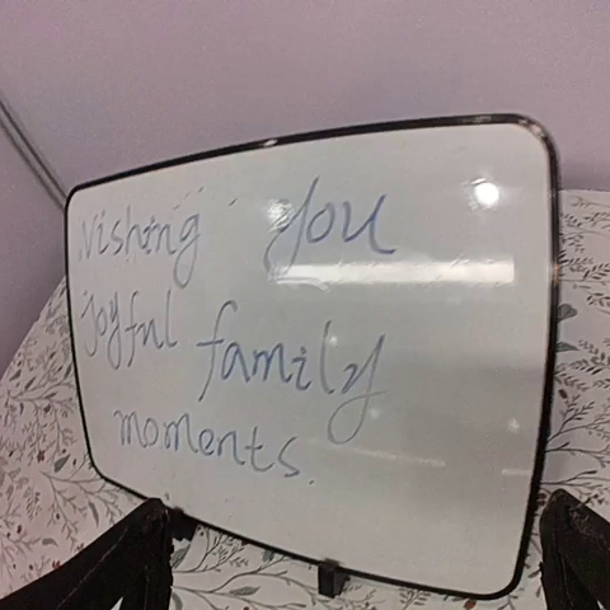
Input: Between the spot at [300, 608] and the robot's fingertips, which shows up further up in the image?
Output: The robot's fingertips
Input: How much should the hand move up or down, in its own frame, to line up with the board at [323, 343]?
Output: 0.044 m down
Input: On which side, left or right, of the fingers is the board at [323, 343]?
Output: Left
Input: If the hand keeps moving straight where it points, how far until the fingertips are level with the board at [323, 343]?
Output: Approximately 0.160 m
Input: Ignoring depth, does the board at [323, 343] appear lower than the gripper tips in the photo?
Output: No
